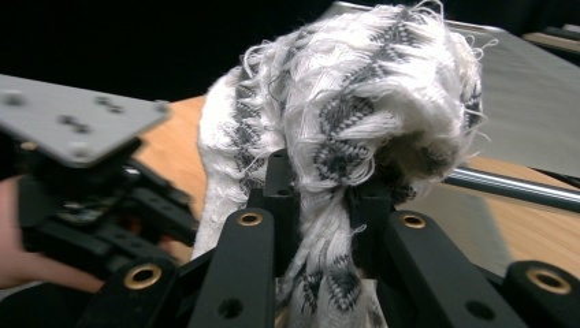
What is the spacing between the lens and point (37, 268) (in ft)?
0.521

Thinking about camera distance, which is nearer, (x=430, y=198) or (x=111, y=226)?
(x=111, y=226)

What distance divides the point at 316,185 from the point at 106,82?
1.274 metres

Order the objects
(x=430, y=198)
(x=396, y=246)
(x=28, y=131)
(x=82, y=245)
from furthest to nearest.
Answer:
(x=430, y=198) → (x=82, y=245) → (x=28, y=131) → (x=396, y=246)

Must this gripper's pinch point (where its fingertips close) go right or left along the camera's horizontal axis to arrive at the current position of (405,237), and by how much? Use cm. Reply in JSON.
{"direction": "right", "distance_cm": 1.7}

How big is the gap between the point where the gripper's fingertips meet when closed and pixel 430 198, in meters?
0.349

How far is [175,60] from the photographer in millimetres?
1235

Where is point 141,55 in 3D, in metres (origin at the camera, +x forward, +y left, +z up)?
(1.139, 0.569, 0.419)

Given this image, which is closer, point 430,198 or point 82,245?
point 82,245

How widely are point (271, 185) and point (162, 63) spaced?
4.276 ft

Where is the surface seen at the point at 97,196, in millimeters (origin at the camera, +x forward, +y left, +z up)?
(170, 110, -19)

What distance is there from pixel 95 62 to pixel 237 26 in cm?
60.0

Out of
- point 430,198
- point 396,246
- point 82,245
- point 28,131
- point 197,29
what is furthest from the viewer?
point 197,29

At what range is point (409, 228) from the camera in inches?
2.74

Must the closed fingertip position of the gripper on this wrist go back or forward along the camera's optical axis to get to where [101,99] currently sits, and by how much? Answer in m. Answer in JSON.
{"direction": "forward", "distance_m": 0.032}

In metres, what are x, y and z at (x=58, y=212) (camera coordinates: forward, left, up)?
(0.153, 0.120, -0.025)

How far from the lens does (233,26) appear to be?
52.32 inches

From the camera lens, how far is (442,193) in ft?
1.375

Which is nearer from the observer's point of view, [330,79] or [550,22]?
[330,79]

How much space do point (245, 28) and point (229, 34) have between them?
90 millimetres

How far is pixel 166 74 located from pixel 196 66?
0.137 m

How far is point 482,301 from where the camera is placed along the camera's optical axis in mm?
50

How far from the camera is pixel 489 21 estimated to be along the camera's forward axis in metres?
1.458

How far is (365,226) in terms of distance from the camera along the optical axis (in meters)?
0.077

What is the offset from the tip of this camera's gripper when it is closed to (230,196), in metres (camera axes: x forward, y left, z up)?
(-0.014, 0.028, -0.004)

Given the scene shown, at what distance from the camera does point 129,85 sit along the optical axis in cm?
116.2

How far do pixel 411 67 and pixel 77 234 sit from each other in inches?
6.85
